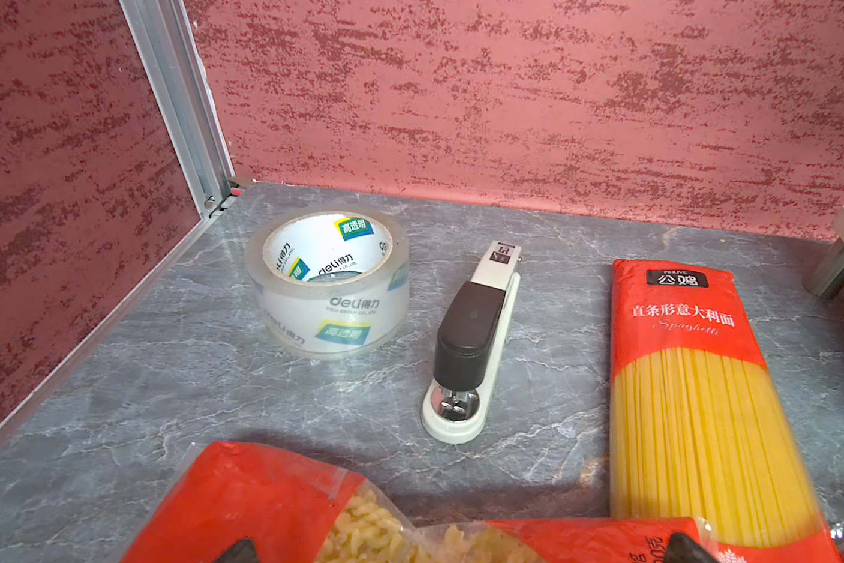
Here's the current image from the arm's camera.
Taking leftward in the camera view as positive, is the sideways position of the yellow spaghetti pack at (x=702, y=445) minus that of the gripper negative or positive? negative
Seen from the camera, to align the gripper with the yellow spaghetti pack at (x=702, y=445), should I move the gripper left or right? right
